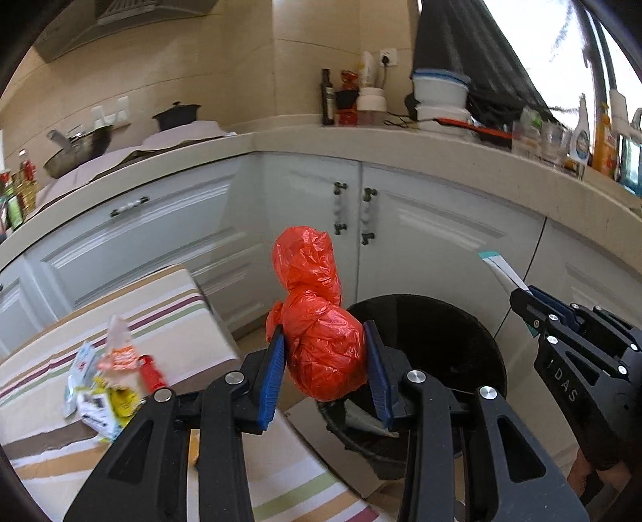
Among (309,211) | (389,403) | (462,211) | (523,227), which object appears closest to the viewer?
(389,403)

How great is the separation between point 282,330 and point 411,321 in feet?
1.082

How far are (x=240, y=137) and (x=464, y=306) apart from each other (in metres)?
0.700

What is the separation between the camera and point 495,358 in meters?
0.276

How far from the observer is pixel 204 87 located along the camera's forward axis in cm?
84.0

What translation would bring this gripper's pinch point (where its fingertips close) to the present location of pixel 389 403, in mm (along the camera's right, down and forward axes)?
(21, 8, -63)

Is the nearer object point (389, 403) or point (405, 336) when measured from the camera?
point (389, 403)

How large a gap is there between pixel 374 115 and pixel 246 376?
2.976 feet

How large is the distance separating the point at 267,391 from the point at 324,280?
64mm

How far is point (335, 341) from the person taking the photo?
0.323ft

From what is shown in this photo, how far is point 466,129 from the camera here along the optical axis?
0.526m

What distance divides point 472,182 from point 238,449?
0.353 meters

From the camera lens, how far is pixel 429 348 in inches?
15.50

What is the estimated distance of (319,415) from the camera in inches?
18.20

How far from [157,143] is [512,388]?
1.079 metres

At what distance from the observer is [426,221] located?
0.387 metres

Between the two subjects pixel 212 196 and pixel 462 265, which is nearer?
pixel 462 265

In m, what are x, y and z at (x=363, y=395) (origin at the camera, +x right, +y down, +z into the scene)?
(0.072, 0.233, 0.409)

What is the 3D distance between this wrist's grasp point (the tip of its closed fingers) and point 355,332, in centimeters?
3.1

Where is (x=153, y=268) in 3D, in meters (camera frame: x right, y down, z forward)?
(-0.504, -0.004, 0.600)

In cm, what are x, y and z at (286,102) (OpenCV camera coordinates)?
(-13.3, -58.5, 71.1)

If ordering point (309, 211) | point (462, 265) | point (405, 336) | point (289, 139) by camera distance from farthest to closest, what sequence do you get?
point (309, 211), point (289, 139), point (405, 336), point (462, 265)

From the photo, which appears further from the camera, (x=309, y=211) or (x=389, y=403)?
(x=309, y=211)

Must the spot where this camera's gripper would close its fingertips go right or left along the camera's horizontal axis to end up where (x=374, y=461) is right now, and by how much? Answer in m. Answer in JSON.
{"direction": "right", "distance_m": 0.051}

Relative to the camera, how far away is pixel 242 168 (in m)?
0.671

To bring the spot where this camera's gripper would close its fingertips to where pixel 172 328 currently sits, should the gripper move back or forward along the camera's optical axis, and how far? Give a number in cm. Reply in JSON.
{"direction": "forward", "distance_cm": 11.7}

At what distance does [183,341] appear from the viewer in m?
0.231
